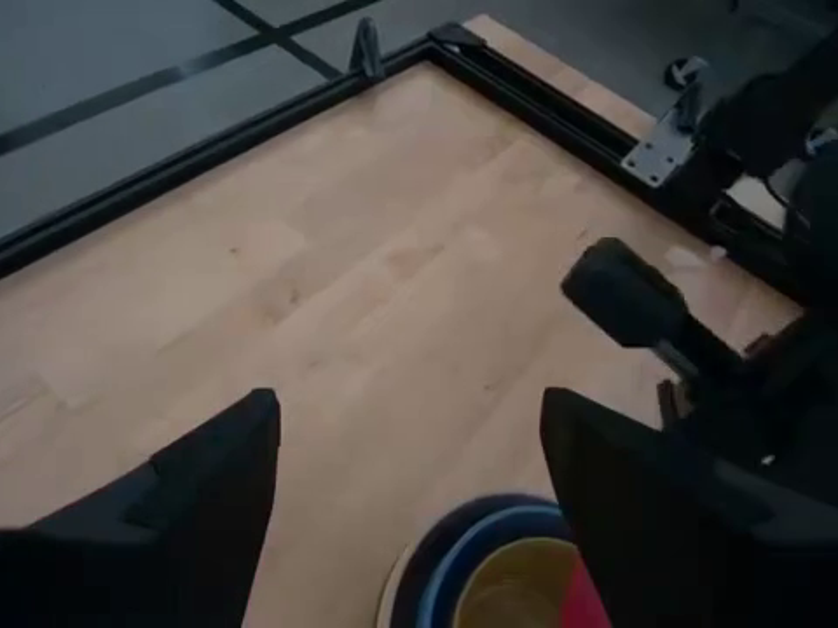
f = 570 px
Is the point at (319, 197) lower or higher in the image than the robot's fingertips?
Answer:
The point at (319, 197) is higher in the image.
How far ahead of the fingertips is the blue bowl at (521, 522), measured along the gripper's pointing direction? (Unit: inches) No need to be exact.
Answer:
6 inches along the approach axis.
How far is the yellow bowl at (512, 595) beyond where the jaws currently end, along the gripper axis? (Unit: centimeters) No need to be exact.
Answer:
16 centimeters ahead.
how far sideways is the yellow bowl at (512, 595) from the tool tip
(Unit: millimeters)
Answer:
I'd say 75 millimeters right.
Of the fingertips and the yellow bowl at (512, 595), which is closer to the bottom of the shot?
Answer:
The yellow bowl at (512, 595) is closer to the bottom edge than the fingertips.
